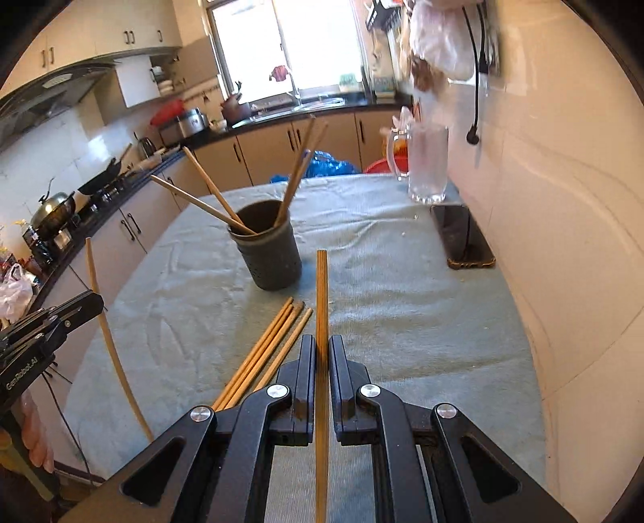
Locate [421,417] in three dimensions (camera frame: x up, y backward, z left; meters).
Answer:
(-0.046, -0.066, -0.034)

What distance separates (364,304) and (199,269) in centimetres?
29.2

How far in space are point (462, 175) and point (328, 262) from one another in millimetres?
614

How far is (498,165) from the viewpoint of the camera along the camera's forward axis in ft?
1.362

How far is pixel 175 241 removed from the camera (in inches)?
19.62

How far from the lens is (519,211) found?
367 mm

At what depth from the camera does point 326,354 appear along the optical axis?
11.3cm

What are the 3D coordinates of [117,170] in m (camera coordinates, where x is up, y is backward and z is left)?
(0.604, -0.952, 1.128)

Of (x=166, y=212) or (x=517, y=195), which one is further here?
(x=166, y=212)

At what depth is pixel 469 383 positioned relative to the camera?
0.200 meters

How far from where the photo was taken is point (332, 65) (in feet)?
4.446

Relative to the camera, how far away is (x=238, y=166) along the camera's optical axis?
57.10 inches

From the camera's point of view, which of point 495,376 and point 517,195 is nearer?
point 495,376

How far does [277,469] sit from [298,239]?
1.102 feet

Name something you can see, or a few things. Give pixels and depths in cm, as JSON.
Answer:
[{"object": "cup", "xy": [268, 252], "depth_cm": 28.8}]

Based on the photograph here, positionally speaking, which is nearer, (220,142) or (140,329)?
(140,329)

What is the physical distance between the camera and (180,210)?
132.7 centimetres

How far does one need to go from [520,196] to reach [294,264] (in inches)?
18.29
